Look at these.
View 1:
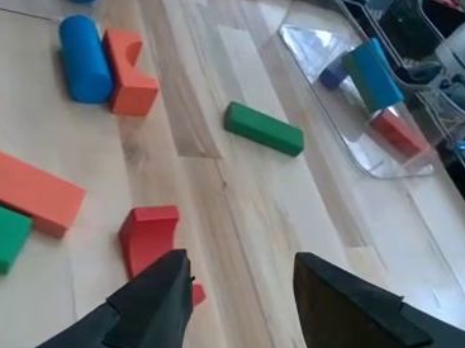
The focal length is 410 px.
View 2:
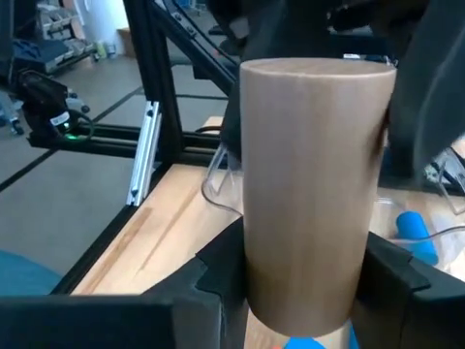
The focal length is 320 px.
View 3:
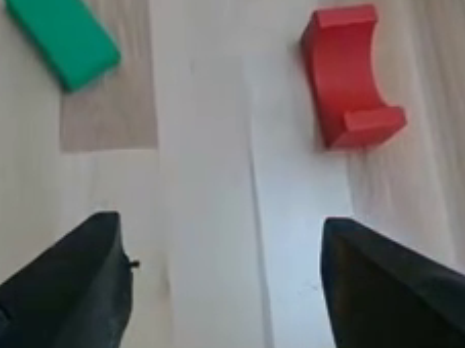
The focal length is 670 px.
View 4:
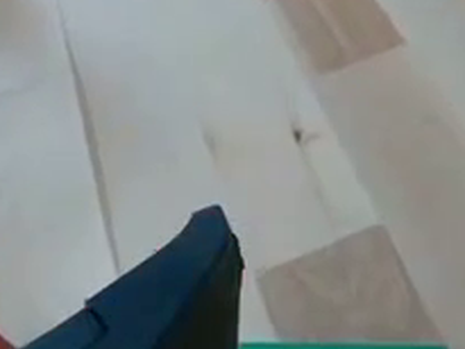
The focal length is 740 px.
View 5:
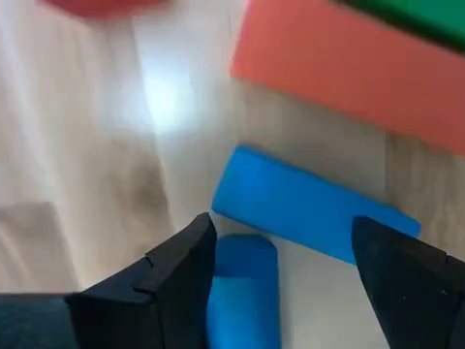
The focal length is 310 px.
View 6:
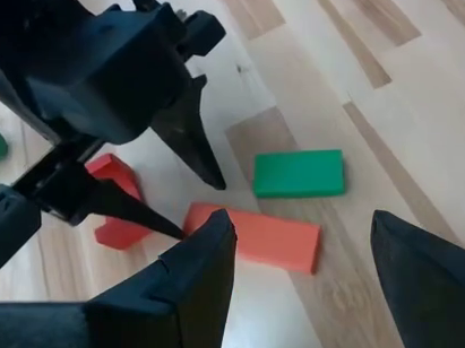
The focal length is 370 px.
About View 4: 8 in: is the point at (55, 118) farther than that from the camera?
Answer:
yes
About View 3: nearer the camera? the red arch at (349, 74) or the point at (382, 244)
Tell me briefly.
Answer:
The point at (382, 244), it seems.
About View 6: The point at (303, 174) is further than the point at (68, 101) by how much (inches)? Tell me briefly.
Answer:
About 3.8 in further away.
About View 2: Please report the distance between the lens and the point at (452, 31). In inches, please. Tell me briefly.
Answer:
Roughly 2.1 in.
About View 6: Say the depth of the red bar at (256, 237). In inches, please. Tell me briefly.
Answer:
Maybe 9.2 in.
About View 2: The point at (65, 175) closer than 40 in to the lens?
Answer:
no
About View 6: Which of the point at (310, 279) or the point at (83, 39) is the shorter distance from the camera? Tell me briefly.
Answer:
The point at (83, 39) is closer.
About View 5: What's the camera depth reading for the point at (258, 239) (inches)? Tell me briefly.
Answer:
Around 4.8 in.
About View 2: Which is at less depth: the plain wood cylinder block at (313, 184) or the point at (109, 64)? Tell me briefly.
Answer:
The plain wood cylinder block at (313, 184) is in front.
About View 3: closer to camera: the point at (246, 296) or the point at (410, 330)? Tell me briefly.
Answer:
The point at (410, 330) is nearer the lens.
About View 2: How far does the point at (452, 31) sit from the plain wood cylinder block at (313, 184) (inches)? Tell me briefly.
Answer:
1.5 in or so.
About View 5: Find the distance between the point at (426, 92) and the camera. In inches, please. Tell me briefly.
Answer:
3.8 in from the camera.
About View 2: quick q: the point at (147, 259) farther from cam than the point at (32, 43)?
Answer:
no
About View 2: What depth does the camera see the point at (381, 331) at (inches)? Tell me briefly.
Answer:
It's roughly 2.5 in from the lens.
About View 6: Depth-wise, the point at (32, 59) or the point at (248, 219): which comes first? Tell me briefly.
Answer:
It looks like the point at (32, 59) is nearer.
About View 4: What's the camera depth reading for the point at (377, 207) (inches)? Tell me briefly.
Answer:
The depth is 9.7 in.
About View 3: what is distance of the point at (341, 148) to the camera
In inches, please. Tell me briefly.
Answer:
Estimated at 12.5 in.
